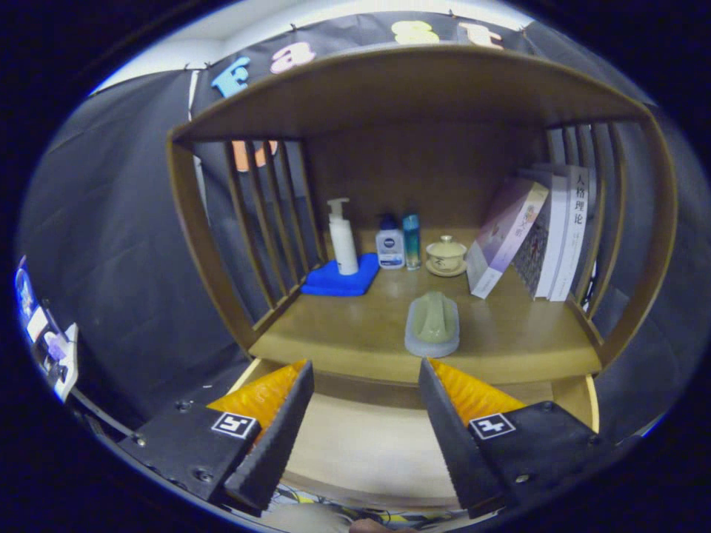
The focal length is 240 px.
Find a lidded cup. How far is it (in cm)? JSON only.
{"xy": [445, 255], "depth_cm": 43.9}
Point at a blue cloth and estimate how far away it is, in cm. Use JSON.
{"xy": [339, 283], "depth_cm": 46.1}
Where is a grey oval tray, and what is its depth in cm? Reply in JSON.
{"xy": [432, 348], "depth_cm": 27.5}
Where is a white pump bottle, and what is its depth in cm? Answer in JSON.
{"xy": [341, 237], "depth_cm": 48.8}
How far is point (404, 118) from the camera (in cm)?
36.3
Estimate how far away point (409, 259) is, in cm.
51.8
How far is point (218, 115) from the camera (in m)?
0.184
